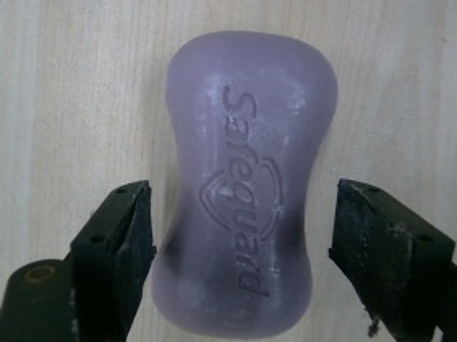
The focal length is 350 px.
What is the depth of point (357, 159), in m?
0.130
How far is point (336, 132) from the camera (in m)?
0.129
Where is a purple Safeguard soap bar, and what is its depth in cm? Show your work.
Location: (251, 89)
Edges: (231, 336), (256, 32)
Apparent span = sqrt((256 - 231)^2 + (336 - 32)^2) = 305 px
True span: about 9.0 cm
Depth = focal length * true span / apparent span = 350 * 9.0 / 305 = 10.3 cm
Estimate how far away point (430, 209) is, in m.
0.133
